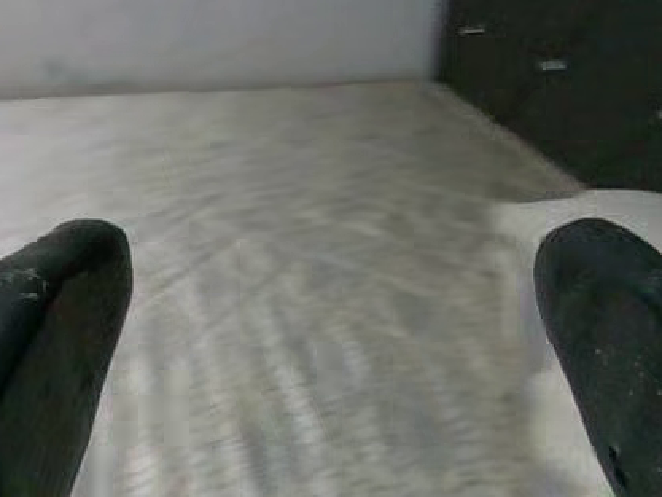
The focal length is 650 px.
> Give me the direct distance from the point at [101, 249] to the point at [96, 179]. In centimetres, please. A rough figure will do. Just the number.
93
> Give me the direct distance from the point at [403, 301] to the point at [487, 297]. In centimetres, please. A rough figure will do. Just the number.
11
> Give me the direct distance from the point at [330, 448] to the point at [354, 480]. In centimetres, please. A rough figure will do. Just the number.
4
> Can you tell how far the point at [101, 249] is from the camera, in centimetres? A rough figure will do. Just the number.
9
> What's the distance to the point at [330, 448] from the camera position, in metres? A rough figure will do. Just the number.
0.59
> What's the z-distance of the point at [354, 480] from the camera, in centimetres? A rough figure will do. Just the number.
56
